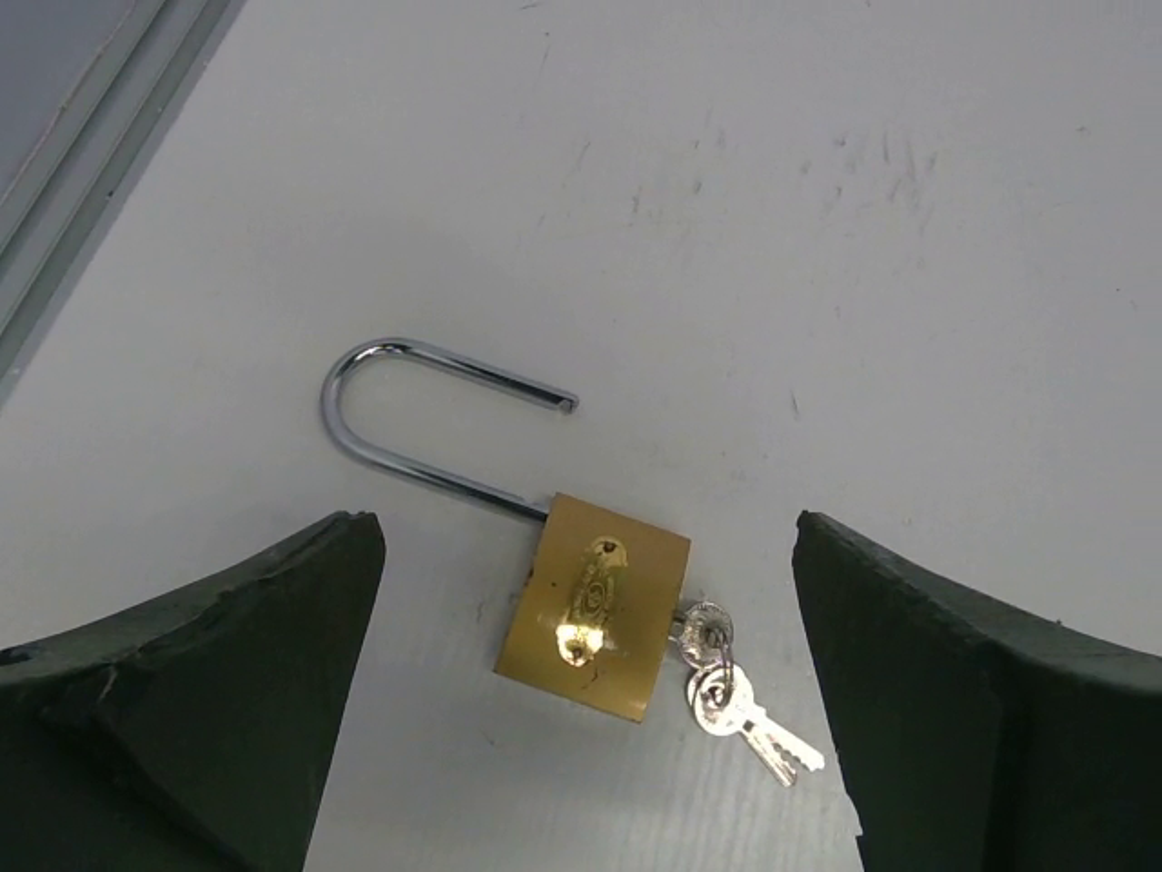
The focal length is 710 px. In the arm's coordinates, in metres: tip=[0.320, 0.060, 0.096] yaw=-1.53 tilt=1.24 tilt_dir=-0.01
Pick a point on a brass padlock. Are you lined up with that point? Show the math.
Brass padlock: pixel (600, 604)
Going straight down, the gripper lands at: (553, 579)
Gap right in the image ≈ 0.014 m
Gap up in the image ≈ -0.007 m
Image right, in the arm's axes = (cos(yaw), sin(yaw)) = (cos(-1.53), sin(-1.53)) = (0.041, -0.999)
Image up, in the arm's axes = (-sin(yaw), cos(yaw)) = (0.999, 0.041)
Move = gap right × image right + gap up × image up = 0.014 × (0.041, -0.999) + (-0.007) × (0.999, 0.041) = (-0.006, -0.014) m
Target = tip + move = (0.320, 0.060) + (-0.006, -0.014) = (0.314, 0.046) m
Distance to move = √((-0.006)² + (-0.014)²) = 0.015 m
Lined up (within 0.02 m)? 0.015 < 0.02, so yes
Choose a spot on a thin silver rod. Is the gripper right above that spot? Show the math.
Thin silver rod: pixel (405, 349)
Going straight down, the gripper lands at: (553, 579)
Gap right in the image ≈ -0.049 m
Gap up in the image ≈ 0.076 m
Image right, in the arm's axes = (cos(yaw), sin(yaw)) = (cos(-1.53), sin(-1.53)) = (0.041, -0.999)
Image up, in the arm's axes = (-sin(yaw), cos(yaw)) = (0.999, 0.041)
Move = gap right × image right + gap up × image up = -0.049 × (0.041, -0.999) + 0.076 × (0.999, 0.041) = (0.074, 0.052) m
Target = tip + move = (0.320, 0.060) + (0.074, 0.052) = (0.394, 0.112) m
Distance to move = √(0.074² + 0.052²) = 0.090 m
Lined up (within 0.02 m)? 0.090 ≥ 0.02, so no
